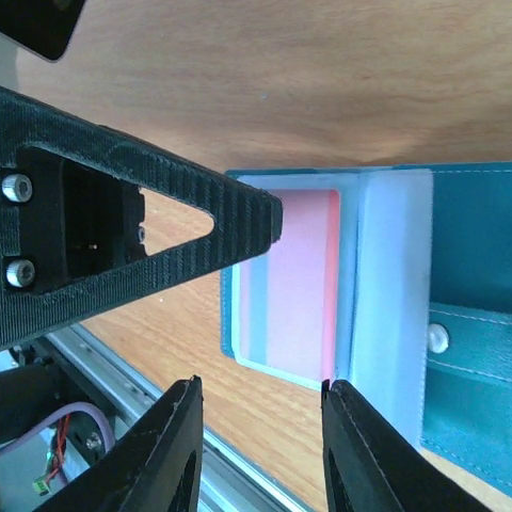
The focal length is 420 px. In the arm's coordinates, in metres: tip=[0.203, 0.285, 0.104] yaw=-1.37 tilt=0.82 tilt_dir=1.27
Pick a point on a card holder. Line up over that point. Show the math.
Card holder: at (502, 216)
Where the gripper would land: (429, 323)
Error right in the image ≈ 0.029 m
Error up in the image ≈ 0.042 m
Image right, in the arm's axes = (cos(yaw), sin(yaw)) = (cos(-1.37), sin(-1.37)) = (0.199, -0.980)
Image up, in the arm's axes = (-sin(yaw), cos(yaw)) = (0.980, 0.199)
Move = error right × image right + error up × image up = 0.029 × (0.199, -0.980) + 0.042 × (0.980, 0.199) = (0.047, -0.020) m
Goal = tip + move = (0.203, 0.285) + (0.047, -0.020) = (0.250, 0.265) m
Length of the move = √(0.047² + (-0.020)²) = 0.051 m
Lined up already (within 0.02 m)? 0.051 ≥ 0.02, so no
